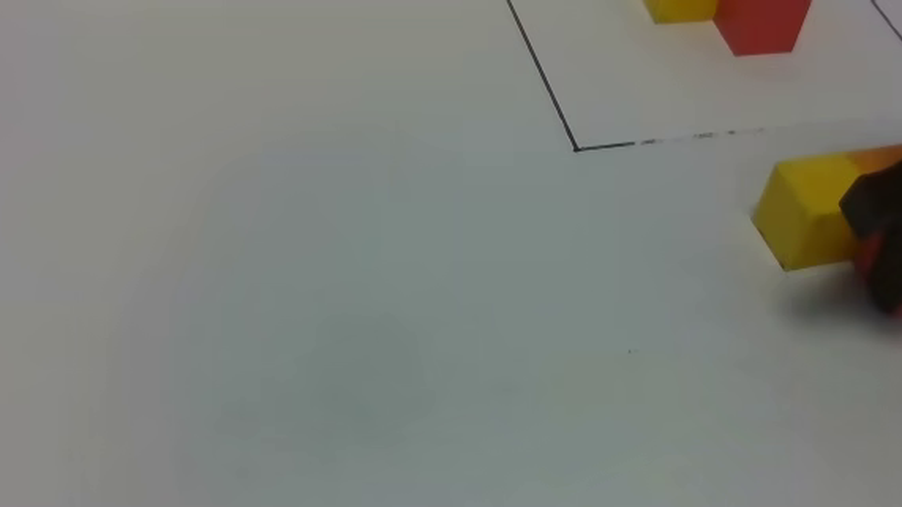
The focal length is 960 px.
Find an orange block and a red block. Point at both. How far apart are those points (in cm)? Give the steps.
Orange block: pixel (864, 157), depth ≈ 48.2 cm
Red block: pixel (755, 27), depth ≈ 57.7 cm
Offset in the image plane ≈ 10.2 cm
Depth offset = 57.7 - 48.2 = 9.5 cm
Total distance = sqrt(offset in the image plane^2 + depth offset^2) = sqrt(10.2^2 + 9.5^2) = 13.9 cm
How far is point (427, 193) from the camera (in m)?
0.507
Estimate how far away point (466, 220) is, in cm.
49.6
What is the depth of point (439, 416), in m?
0.425
